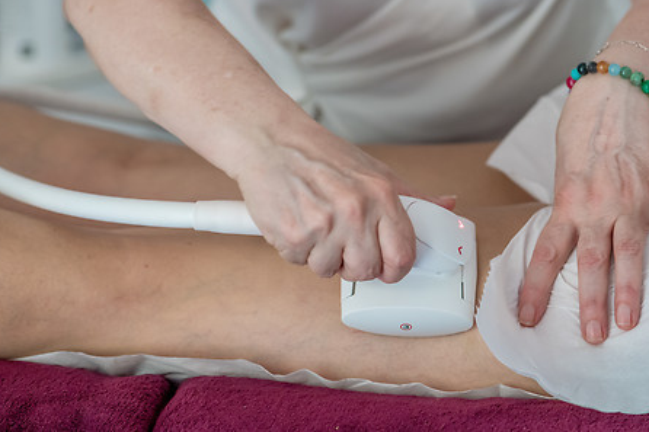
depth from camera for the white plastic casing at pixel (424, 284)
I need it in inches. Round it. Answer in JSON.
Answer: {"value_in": 32}
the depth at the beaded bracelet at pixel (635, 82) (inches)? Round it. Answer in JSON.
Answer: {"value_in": 34}
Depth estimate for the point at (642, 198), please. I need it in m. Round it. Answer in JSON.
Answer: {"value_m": 0.82}
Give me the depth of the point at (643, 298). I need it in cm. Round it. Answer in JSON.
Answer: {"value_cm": 79}
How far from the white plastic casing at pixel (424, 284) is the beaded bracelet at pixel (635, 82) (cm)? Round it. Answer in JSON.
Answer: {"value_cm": 19}
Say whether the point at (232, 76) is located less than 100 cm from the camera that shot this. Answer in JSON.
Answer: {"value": true}
